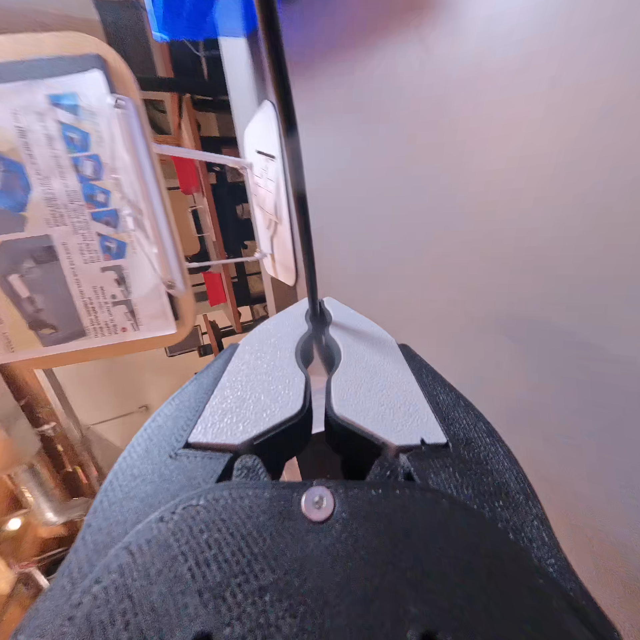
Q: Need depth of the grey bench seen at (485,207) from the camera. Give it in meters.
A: Roughly 0.130 meters.
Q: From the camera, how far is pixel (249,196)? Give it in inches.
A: Approximately 20.1 inches.
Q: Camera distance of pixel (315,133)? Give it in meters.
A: Somewhere near 0.250 meters.
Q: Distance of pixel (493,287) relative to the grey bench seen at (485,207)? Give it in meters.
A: 0.039 meters or so.
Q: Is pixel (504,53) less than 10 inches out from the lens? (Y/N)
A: Y.
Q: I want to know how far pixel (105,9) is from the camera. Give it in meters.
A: Somewhere near 1.622 meters.
